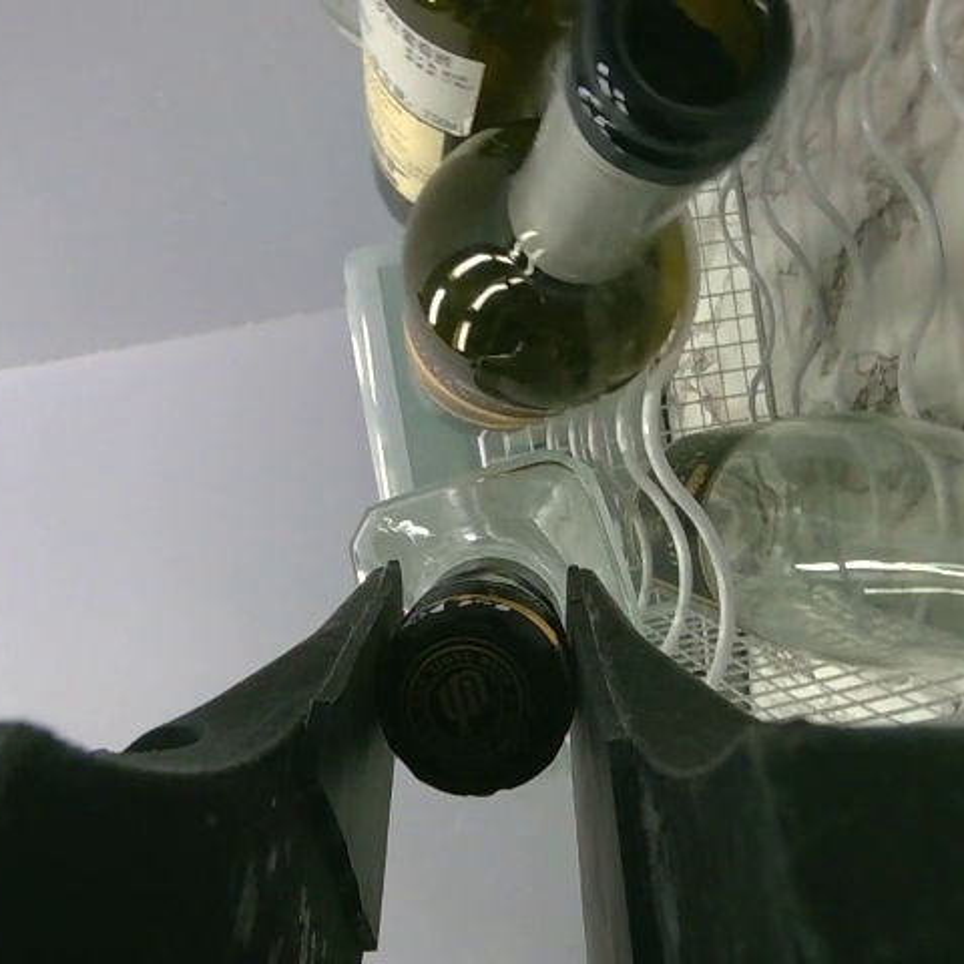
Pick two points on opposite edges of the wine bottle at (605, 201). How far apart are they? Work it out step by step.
Physical size ~ 6.0 cm
Endpoints: (464, 144), (691, 237)
Size in the image = sqrt((691 - 464)**2 + (237 - 144)**2) = 245 px
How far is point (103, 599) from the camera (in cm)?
79.0
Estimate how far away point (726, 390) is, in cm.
46.6
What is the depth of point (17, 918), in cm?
3.8
